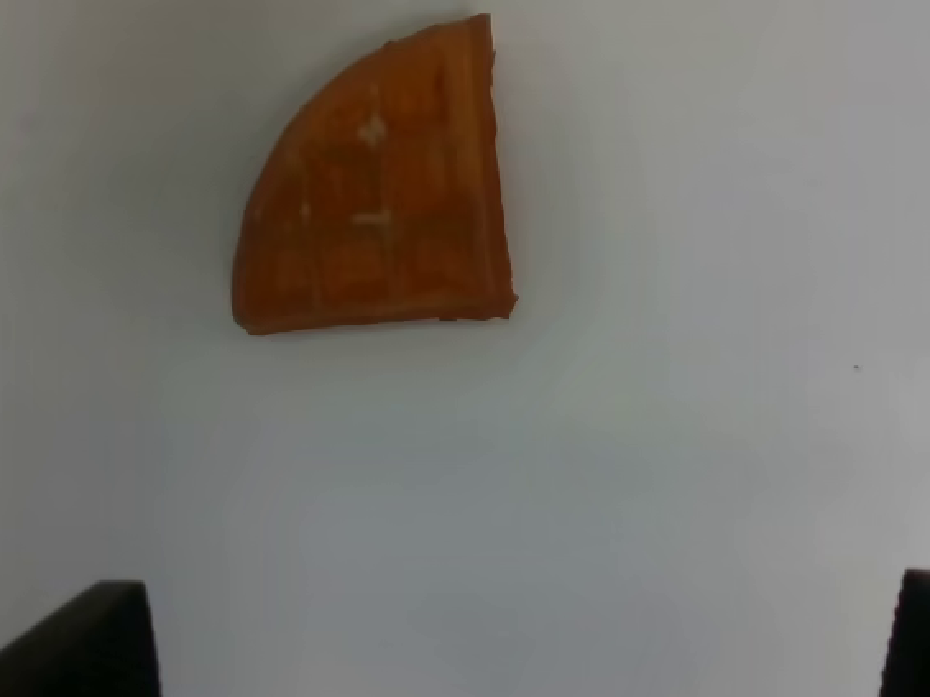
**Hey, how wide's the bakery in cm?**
About 7.1 cm

